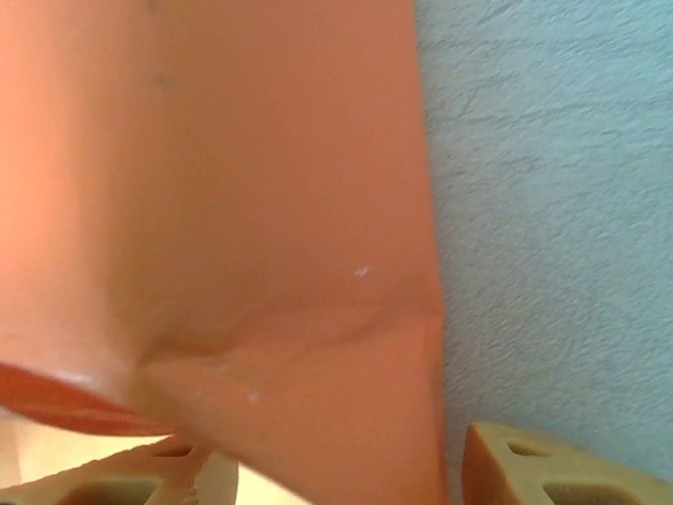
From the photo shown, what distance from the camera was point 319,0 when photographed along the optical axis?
9.6 cm

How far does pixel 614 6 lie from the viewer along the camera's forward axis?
77 mm

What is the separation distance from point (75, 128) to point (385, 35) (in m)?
0.078

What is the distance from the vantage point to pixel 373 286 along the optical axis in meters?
0.101

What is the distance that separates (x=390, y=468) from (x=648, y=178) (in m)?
0.065

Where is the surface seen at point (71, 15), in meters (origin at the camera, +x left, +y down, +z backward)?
(0.060, -0.054, -0.121)

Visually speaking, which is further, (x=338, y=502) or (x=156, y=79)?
(x=156, y=79)

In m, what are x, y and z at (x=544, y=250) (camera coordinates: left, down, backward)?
(-0.034, 0.000, -0.086)

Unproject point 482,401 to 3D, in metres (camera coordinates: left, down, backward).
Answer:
(-0.027, 0.027, -0.095)

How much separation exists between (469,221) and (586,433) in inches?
1.61

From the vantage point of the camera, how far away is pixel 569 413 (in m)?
0.087

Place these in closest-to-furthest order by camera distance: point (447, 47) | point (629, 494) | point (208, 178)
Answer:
point (629, 494), point (447, 47), point (208, 178)

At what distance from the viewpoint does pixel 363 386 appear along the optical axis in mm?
97

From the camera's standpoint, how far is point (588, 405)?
0.086 m

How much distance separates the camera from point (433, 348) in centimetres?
9.8

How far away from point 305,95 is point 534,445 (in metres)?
0.073

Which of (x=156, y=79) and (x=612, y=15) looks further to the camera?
(x=156, y=79)

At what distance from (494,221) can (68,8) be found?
106 mm

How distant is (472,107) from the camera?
8.9cm

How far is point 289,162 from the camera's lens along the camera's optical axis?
0.341 feet

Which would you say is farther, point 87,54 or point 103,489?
point 87,54

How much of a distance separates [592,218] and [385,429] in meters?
0.051

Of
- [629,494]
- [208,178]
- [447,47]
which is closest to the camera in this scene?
[629,494]
